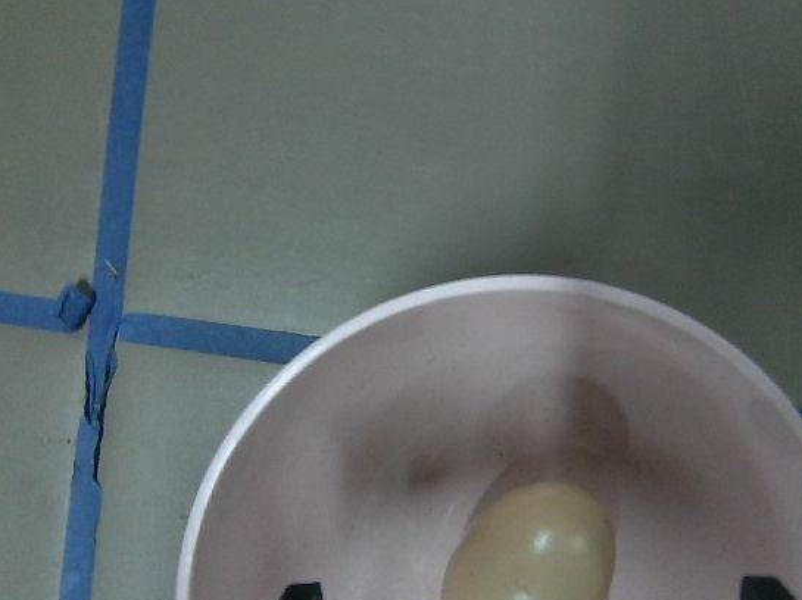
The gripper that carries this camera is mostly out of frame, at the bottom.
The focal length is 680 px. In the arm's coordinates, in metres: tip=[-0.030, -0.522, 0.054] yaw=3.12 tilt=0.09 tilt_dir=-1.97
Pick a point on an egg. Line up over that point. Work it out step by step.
Egg: at (530, 571)
Spot straight below the gripper: (519, 572)
Offset right in the image ~ 0.003 m
Offset up in the image ~ 0.000 m
Image right, in the arm's axes = (cos(yaw), sin(yaw)) = (cos(3.12), sin(3.12)) = (-1.000, 0.022)
Image up, in the arm's axes = (-sin(yaw), cos(yaw)) = (-0.022, -1.000)
Move = offset right * image right + offset up * image up = 0.003 * (-1.000, 0.022) + 0.000 * (-0.022, -1.000) = (-0.003, 0.000) m
Target = tip + move = (-0.030, -0.522) + (-0.003, 0.000) = (-0.033, -0.522) m
Distance to move = sqrt((-0.003)**2 + 0.000**2) = 0.003 m
Lined up already (within 0.02 m)? 0.003 < 0.02, so yes
